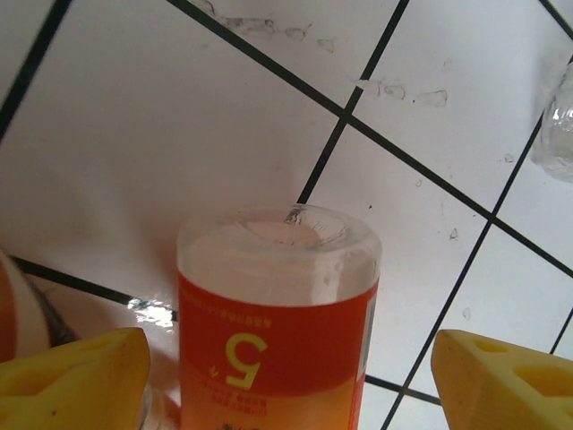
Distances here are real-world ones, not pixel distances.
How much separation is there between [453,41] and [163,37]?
0.122 metres

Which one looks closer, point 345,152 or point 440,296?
point 345,152

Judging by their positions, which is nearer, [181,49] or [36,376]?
[36,376]

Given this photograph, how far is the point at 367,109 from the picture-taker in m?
0.146

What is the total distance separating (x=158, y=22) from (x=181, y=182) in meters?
0.053

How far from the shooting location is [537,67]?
17.3 centimetres

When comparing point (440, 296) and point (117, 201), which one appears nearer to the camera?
point (117, 201)

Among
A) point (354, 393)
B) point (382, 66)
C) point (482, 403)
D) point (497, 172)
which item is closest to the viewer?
point (482, 403)

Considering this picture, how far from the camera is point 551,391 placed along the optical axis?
0.232 feet

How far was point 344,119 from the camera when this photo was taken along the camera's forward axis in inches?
5.64

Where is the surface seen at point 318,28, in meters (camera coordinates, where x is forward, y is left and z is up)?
(0.133, -0.013, 0.071)

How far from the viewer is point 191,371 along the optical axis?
0.300ft

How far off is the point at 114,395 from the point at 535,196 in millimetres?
213

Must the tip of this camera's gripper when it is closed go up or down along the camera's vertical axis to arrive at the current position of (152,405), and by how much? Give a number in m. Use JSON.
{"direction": "down", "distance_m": 0.029}

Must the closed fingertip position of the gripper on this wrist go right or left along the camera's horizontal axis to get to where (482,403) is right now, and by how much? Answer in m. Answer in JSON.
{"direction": "right", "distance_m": 0.039}

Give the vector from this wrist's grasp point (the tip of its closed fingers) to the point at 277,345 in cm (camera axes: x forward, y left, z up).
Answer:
(-1.4, 0.3, 0.5)

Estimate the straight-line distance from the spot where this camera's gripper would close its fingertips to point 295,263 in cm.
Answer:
2.5

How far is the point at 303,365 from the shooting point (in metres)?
0.081

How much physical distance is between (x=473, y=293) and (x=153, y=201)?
16.5 cm

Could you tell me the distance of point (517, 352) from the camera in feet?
0.248

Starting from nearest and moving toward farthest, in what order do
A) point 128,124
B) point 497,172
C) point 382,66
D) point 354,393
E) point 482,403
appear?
point 482,403, point 354,393, point 128,124, point 382,66, point 497,172

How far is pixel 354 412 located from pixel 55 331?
0.086 m

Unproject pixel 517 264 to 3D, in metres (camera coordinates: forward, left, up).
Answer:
(0.194, -0.129, -0.026)

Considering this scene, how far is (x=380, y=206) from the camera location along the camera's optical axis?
0.157 metres

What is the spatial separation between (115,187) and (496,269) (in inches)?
7.44

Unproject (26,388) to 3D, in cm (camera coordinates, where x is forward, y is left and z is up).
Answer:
(7.1, 5.2, -3.4)

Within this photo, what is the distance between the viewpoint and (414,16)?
14.6cm
